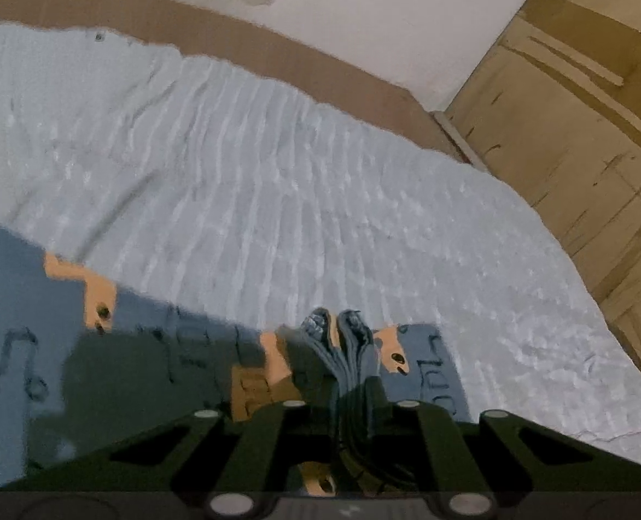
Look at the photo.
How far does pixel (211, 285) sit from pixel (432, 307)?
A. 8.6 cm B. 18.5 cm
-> B
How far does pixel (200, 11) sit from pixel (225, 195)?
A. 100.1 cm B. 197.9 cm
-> A
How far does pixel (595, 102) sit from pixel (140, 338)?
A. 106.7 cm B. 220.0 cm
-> A
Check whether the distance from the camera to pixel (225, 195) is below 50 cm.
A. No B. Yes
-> B
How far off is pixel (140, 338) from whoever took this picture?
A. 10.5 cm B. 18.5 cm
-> B
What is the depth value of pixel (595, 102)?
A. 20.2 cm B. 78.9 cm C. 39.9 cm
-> B
